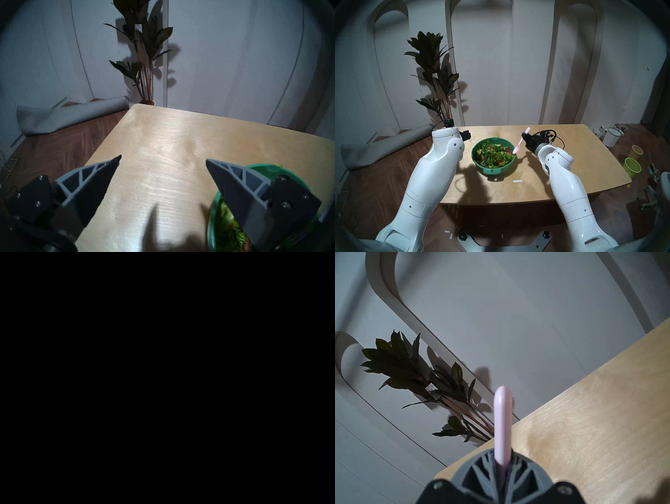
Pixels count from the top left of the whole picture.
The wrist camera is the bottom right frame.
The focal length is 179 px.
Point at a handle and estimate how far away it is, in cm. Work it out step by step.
Location: (501, 422)
Edge pixels: (501, 466), (503, 386)
Apparent span = sqrt((503 - 501)^2 + (466 - 386)^2) = 80 px
Physical span: about 4.5 cm
Depth = focal length * physical span / apparent span = 179 * 4.5 / 80 = 10.1 cm
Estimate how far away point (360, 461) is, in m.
1.925
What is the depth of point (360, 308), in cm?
128.2
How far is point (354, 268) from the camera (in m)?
1.111
